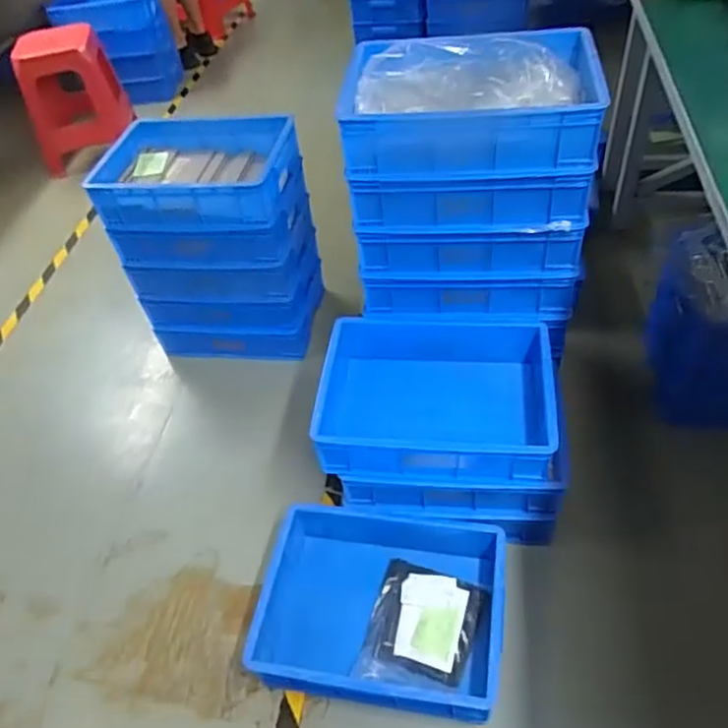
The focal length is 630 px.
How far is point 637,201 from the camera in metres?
1.646

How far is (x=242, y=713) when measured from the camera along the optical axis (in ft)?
3.443

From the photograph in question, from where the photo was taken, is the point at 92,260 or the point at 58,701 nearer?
the point at 58,701

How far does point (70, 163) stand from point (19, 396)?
1.159 m

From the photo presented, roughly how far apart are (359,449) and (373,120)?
1.772 feet

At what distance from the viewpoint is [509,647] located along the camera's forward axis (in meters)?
1.088

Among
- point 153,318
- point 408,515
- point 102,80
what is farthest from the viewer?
point 102,80

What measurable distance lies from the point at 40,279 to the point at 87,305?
1.066 feet

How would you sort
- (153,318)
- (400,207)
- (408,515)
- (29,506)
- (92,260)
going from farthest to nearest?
1. (92,260)
2. (153,318)
3. (29,506)
4. (408,515)
5. (400,207)

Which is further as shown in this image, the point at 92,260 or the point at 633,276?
the point at 92,260

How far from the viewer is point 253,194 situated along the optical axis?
4.219ft

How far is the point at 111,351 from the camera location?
1639mm

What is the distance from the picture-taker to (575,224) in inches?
41.01

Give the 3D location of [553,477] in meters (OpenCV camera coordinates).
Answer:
(0.329, 0.197, 1.095)

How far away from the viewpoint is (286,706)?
3.496 ft

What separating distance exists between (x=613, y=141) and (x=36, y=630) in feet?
5.984

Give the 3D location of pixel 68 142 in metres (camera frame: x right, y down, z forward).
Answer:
(-1.088, -0.817, 2.322)

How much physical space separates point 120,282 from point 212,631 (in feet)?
3.357

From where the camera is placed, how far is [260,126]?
1.448 meters

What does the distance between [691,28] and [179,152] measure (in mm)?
1058

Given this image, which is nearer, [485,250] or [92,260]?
[485,250]

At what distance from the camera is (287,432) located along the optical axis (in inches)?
57.47

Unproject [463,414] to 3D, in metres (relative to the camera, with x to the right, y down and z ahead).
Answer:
(0.190, 0.096, 1.200)
